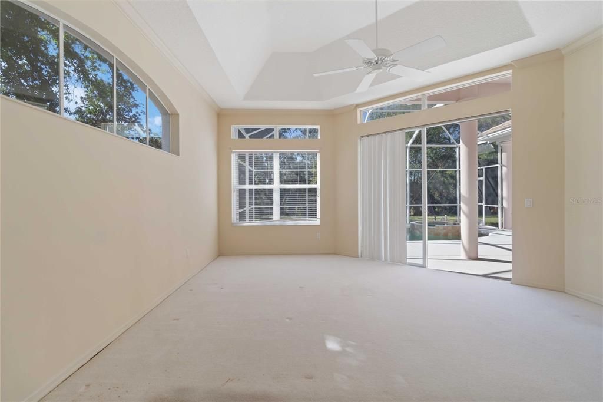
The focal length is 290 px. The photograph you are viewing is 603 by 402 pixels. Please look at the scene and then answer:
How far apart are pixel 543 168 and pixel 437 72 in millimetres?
1859

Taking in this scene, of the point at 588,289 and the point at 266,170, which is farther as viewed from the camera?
the point at 266,170

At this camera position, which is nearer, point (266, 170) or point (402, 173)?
point (402, 173)

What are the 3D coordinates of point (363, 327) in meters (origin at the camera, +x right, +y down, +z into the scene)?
(0.56, 1.13, 2.58)

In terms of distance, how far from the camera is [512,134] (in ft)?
12.6

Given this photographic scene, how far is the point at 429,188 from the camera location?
8.98 m

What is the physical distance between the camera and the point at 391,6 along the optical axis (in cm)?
350

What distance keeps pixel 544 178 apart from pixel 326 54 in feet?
11.3

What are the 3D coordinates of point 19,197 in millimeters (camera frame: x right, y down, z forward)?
(-1574, -18, 1605)

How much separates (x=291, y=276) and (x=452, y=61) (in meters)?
3.65

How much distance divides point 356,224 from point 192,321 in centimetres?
358

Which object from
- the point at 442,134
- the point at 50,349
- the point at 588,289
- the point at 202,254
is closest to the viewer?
the point at 50,349

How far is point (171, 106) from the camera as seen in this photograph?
12.1ft

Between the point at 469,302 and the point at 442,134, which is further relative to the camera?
the point at 442,134

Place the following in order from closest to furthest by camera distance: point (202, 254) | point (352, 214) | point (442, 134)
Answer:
point (202, 254), point (352, 214), point (442, 134)

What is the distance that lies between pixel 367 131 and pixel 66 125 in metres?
4.50

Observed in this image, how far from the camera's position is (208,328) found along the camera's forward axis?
259cm

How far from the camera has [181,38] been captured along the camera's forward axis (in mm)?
3078

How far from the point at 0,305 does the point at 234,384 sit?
1324 mm

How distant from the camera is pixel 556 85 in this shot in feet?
11.6

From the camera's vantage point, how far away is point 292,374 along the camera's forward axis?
191cm

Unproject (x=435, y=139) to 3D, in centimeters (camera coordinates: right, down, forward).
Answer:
(417, -192, 897)

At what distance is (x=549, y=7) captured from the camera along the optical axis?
2.81 metres
